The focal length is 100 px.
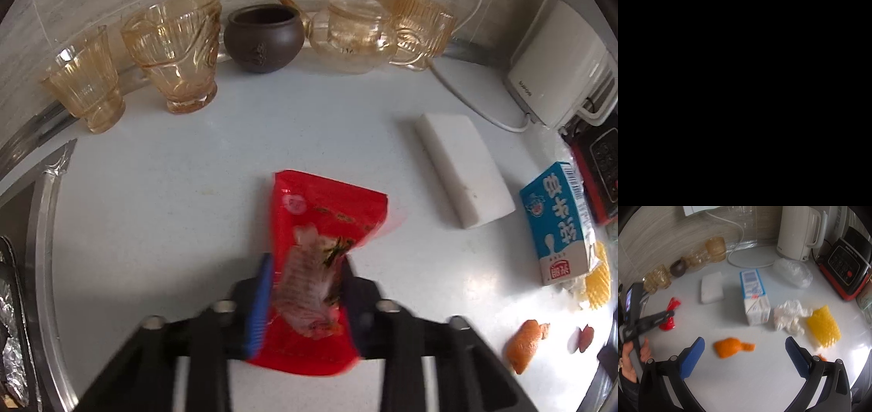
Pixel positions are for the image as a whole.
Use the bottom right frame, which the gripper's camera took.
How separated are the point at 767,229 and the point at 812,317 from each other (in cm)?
42.2

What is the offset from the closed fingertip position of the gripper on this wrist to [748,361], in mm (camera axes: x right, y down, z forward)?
(6, 65, 46)

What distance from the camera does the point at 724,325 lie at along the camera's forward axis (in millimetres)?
217

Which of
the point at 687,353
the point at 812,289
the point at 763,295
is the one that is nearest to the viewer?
the point at 687,353

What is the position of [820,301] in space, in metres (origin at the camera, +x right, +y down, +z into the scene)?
(0.229, -0.027, 0.229)

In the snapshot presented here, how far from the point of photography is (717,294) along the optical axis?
0.238 meters

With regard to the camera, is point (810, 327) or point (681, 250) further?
point (681, 250)

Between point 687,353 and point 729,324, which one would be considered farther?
point 729,324

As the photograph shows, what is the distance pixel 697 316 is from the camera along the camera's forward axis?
232mm

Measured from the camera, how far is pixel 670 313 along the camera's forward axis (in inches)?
8.40

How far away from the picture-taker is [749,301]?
0.548 feet

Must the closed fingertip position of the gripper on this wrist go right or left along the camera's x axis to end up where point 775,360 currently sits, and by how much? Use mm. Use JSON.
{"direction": "right", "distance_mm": 61}

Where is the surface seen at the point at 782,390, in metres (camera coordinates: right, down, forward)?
(0.076, 0.163, 0.137)

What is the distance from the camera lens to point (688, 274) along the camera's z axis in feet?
1.071

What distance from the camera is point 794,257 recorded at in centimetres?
29.8

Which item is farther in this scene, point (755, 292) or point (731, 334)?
point (731, 334)

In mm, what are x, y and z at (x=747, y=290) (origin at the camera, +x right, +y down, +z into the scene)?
(6, -38, 178)

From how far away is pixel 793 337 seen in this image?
0.191m

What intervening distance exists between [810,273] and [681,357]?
1.155 ft

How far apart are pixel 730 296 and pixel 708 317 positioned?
0.078 metres

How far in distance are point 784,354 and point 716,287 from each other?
229mm

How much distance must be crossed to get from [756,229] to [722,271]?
26.0cm

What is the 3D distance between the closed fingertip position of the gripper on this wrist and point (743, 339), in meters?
0.074

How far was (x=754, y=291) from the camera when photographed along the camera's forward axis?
17.5 centimetres

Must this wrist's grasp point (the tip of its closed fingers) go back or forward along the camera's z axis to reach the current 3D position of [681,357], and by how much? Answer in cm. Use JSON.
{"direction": "back", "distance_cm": 6.5}

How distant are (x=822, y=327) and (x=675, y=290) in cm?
45.9

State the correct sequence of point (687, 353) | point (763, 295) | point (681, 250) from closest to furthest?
1. point (687, 353)
2. point (763, 295)
3. point (681, 250)
